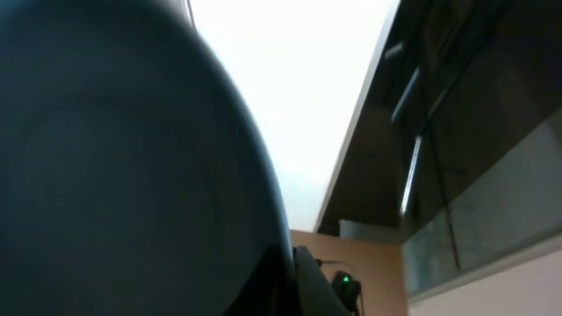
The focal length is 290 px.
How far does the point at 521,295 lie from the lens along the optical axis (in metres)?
1.288

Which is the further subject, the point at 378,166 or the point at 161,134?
the point at 378,166

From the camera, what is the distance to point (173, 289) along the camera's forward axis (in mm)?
141

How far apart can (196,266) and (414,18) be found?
217.5cm

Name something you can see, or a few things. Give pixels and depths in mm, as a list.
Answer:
- plate (115, 175): 138 mm

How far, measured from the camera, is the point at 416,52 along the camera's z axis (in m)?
1.925

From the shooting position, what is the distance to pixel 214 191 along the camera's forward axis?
12.7 cm

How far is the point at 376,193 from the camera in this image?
7.695 feet

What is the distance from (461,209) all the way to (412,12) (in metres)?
1.322

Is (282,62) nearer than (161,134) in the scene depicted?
No

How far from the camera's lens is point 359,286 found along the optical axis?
68.6cm

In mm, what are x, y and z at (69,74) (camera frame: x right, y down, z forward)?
(-97, -38, 128)

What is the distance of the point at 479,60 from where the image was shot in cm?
168.0

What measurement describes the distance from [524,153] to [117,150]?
74.21 inches

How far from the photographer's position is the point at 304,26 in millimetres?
531

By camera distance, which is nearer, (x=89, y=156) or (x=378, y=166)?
(x=89, y=156)

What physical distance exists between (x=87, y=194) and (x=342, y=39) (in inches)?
20.35

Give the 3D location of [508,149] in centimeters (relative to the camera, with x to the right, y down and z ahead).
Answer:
(122.5, -4.9, 153.5)
